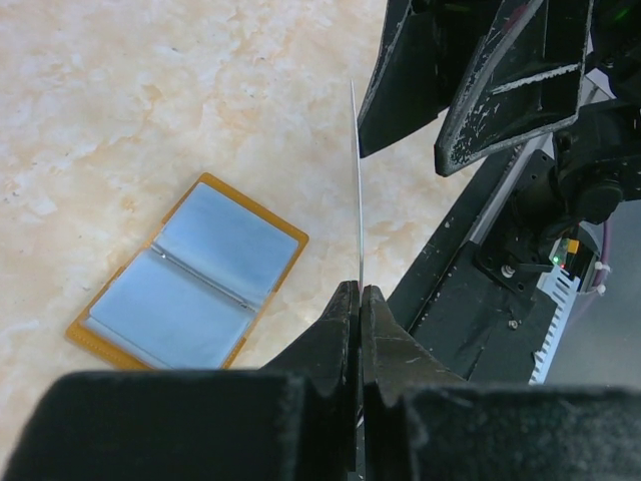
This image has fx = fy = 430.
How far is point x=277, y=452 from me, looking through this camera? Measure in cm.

3.1 cm from the camera.

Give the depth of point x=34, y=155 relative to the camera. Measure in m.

Roughly 0.345 m from the viewpoint.

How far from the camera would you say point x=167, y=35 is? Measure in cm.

About 42.7 cm.

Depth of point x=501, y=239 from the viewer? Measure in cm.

42.6 cm from the camera.

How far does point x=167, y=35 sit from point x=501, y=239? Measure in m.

About 0.384 m apart.

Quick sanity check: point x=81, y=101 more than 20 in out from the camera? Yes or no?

No

